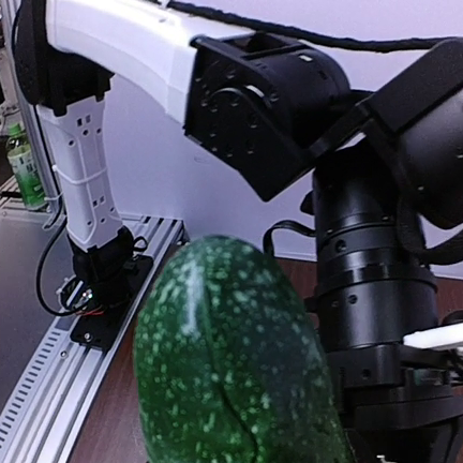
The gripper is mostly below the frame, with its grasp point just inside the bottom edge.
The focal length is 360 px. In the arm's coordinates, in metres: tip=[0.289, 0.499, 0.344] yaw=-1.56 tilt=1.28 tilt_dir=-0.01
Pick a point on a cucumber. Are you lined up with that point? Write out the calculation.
Cucumber: pixel (238, 398)
Spot straight below the gripper: (269, 449)
Error right in the image ≈ -0.008 m
Error up in the image ≈ -0.007 m, ignoring height (the point only appears above the landing spot because of the viewpoint)
Image right, in the arm's axes = (cos(yaw), sin(yaw)) = (cos(-1.56), sin(-1.56)) = (0.011, -1.000)
Image up, in the arm's axes = (-sin(yaw), cos(yaw)) = (1.000, 0.011)
Move = error right × image right + error up × image up = -0.008 × (0.011, -1.000) + (-0.007) × (1.000, 0.011) = (-0.007, 0.008) m
Target = tip + move = (0.289, 0.499) + (-0.007, 0.008) = (0.282, 0.507) m
Length of the move = √((-0.007)² + 0.008²) = 0.011 m
Lined up (within 0.02 m)? 0.011 < 0.02, so yes
